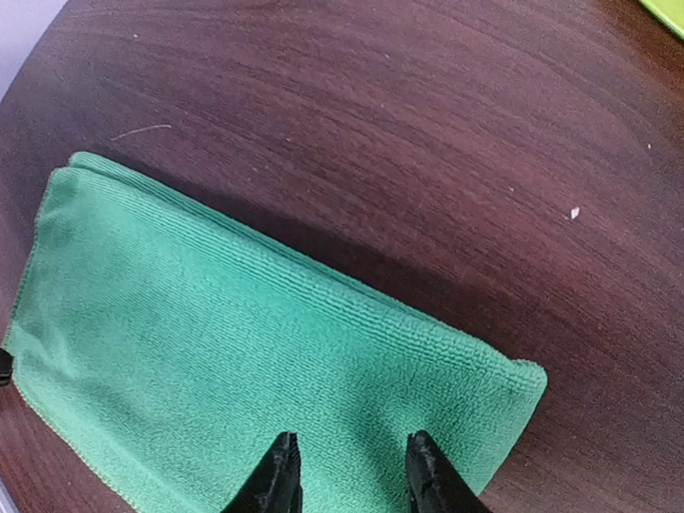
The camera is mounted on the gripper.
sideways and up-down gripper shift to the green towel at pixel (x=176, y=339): 7 centimeters to the left, 0 centimeters up
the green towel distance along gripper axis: 4 centimeters
